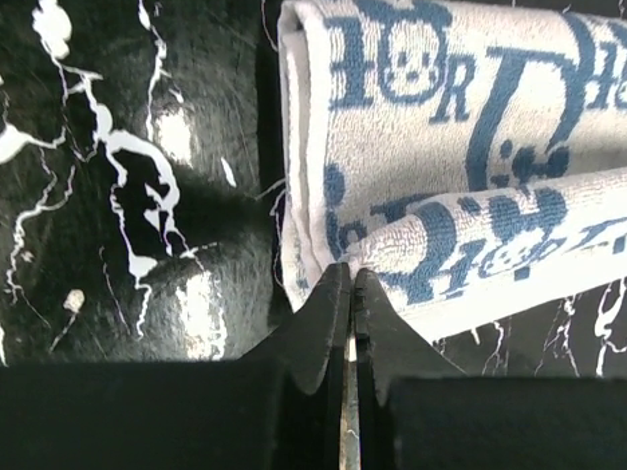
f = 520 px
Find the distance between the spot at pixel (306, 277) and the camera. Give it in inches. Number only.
7.0

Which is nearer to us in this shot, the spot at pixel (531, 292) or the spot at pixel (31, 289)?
spot at pixel (31, 289)

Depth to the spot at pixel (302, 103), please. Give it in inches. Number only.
6.0

